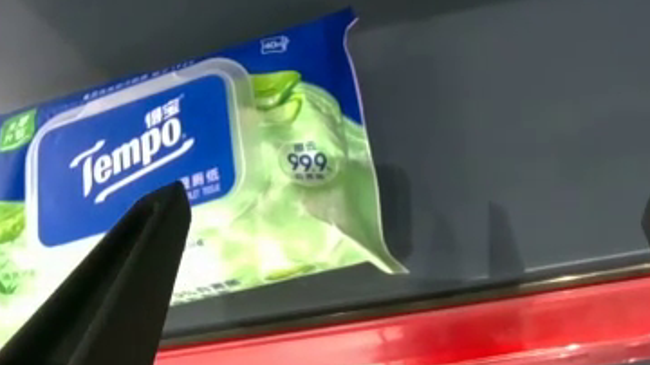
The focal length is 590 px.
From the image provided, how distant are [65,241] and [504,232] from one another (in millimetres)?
186

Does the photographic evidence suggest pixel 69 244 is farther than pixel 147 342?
Yes

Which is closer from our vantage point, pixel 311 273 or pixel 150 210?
pixel 150 210

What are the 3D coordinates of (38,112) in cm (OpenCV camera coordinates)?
(-13.3, -3.2, 29.2)

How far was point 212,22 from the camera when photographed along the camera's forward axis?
0.324 m

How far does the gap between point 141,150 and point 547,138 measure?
0.574 ft

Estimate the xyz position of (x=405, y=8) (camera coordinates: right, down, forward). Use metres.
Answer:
(0.040, -0.086, 0.298)

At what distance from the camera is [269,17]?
316 millimetres

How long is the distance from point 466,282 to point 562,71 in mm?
107

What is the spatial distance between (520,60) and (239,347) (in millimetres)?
185

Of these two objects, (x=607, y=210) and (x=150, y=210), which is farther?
(x=607, y=210)

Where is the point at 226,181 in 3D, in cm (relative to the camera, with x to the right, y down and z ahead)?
(-3.8, 0.0, 23.6)

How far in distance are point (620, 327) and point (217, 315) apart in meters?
0.184

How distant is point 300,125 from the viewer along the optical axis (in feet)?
0.801

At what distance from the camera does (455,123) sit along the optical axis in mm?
271

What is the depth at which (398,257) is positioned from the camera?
25.8 centimetres

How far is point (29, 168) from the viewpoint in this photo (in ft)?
0.918

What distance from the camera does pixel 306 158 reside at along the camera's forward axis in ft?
0.786

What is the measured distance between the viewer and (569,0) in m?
0.278

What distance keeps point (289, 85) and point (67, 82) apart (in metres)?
0.151

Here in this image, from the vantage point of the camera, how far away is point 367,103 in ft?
0.937
